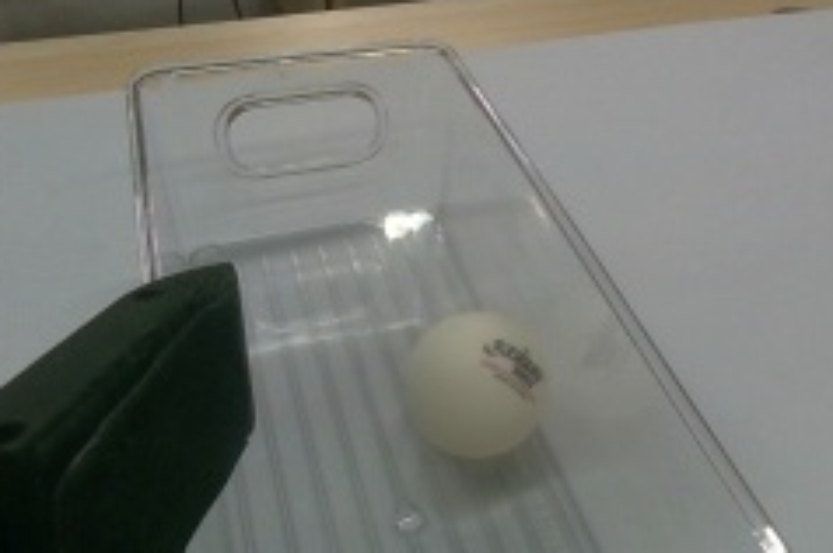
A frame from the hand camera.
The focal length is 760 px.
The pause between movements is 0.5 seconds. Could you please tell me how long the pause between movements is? The pause between movements is 0.5 seconds.
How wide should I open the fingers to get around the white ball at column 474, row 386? 3.5 centimeters
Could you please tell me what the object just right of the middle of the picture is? A white ball with printed writing
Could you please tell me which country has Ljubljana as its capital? Slovenia
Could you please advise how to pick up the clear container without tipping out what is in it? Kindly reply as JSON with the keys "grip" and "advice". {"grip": "hold the opposite sides firmly but gently", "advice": "keep it level and lift slowly so the contents do not roll out"}
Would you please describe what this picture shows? A white ball rests in a clear plastic container with a handle hole, on a white surface, with a dark gripper finger at the left.
